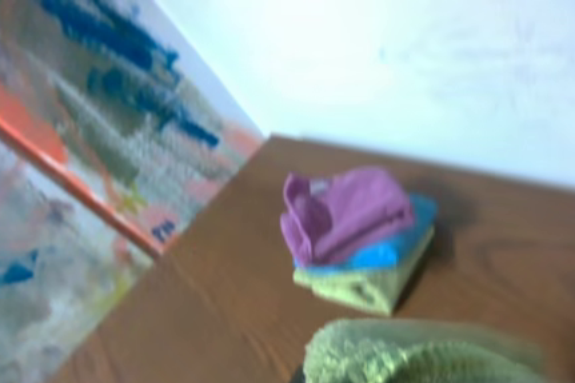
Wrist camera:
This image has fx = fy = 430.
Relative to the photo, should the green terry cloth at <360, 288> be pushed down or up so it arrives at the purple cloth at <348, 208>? Up
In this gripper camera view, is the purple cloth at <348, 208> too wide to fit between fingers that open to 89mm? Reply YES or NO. YES
